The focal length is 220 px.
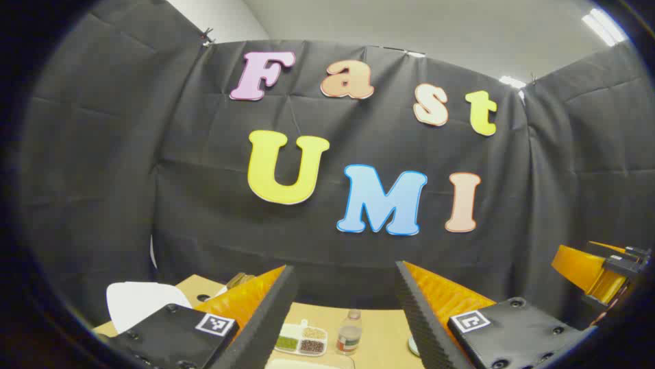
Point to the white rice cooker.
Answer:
(138,302)

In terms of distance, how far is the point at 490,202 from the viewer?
81.5 centimetres

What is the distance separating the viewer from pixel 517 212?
0.72m

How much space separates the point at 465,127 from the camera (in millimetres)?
847

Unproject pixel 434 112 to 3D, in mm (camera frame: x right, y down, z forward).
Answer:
(491, -373, 864)

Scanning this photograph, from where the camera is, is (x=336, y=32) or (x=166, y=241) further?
(x=336, y=32)

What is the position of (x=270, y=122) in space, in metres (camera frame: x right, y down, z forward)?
(-0.250, -0.303, 0.894)

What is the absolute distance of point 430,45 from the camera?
1.82 m

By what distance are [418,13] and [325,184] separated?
217.9 cm

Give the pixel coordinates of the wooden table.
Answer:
[374,347]

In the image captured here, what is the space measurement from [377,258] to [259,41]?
4.503 ft

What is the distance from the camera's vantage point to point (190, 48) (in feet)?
2.69

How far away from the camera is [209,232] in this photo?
867 mm

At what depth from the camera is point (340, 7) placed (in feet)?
5.06

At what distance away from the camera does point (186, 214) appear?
0.87 meters

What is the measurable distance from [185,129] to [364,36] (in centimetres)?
229.1

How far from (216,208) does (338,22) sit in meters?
2.43

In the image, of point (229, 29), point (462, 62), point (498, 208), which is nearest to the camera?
point (498, 208)

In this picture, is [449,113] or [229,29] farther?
[229,29]
